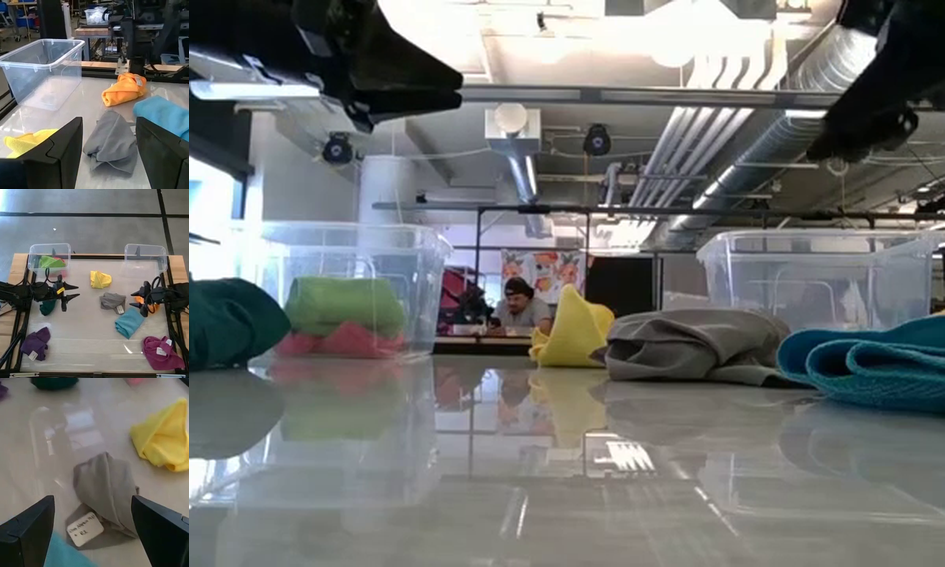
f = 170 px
remaining stroke from the jaw tips to the grey towel located at (109, 496):
12.3 cm
the grey towel located at (109, 496) sideways correction:
3.3 cm right
